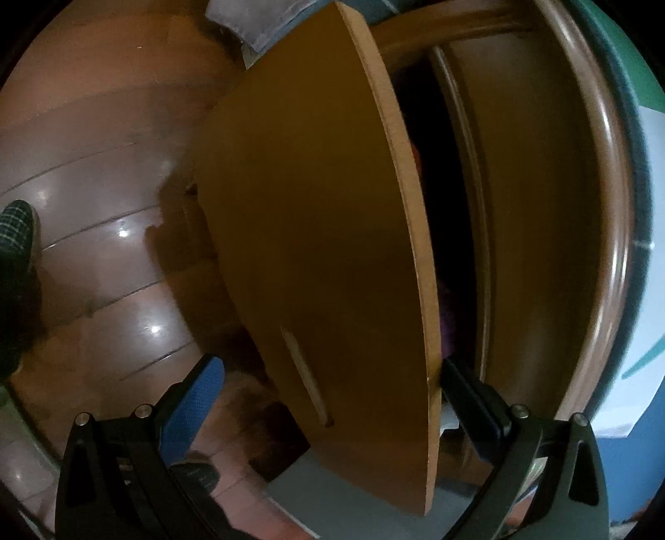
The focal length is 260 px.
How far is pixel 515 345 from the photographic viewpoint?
197 millimetres

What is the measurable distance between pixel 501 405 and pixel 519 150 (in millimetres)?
181

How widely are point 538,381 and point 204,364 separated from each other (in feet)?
0.937

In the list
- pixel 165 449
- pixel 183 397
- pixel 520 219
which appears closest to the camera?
pixel 165 449

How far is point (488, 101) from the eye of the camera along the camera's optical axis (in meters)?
0.133

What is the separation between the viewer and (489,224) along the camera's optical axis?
0.183 meters

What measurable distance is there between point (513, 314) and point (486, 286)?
3.8cm

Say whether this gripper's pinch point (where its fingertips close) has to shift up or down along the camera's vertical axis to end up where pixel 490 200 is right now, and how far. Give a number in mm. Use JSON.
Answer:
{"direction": "up", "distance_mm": 102}

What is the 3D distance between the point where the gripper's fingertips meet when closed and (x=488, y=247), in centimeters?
16.4

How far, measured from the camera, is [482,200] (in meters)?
0.182

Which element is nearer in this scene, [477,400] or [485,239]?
[477,400]

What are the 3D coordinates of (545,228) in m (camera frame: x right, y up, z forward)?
(0.169, 0.042, 0.145)

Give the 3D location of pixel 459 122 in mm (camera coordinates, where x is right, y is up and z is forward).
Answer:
(107, 133, 164)

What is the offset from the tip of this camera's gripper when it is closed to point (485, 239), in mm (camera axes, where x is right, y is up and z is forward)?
(136, 73, 64)

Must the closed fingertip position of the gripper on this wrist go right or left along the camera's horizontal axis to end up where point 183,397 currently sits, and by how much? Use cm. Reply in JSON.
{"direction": "left", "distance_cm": 5.2}

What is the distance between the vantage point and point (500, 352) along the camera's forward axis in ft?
0.699

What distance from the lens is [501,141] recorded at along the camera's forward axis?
0.472 ft

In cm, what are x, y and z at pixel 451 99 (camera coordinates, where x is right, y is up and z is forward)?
(9.9, 15.0, 15.3)

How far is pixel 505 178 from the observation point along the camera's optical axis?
0.512 ft

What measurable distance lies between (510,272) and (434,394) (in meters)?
0.149

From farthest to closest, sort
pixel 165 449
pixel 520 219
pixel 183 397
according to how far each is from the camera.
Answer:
pixel 520 219 > pixel 183 397 > pixel 165 449

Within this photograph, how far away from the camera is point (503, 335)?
205 millimetres

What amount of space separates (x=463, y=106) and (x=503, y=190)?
0.076 metres

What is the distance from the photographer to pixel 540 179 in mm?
134

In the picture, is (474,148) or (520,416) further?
(474,148)

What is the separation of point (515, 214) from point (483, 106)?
3.59 inches
